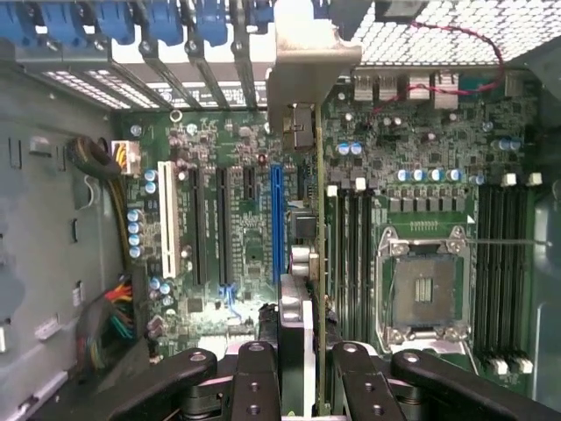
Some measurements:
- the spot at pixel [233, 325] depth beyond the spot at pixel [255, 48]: 116mm
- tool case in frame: no
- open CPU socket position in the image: [427, 285]
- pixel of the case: [52, 220]
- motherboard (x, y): [236, 229]
